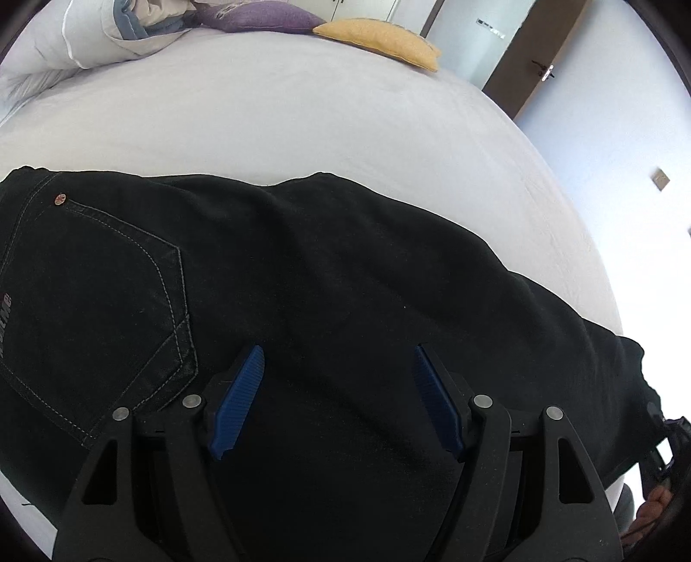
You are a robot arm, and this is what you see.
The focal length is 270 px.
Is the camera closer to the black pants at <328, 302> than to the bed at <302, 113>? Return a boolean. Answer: True
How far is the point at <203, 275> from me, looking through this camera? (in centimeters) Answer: 12.6 cm.
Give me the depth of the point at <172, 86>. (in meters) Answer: 0.233 m.
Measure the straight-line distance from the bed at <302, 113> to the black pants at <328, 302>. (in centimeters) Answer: 21.8 cm.
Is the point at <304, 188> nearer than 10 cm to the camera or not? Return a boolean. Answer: False
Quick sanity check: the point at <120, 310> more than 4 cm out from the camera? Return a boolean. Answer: True
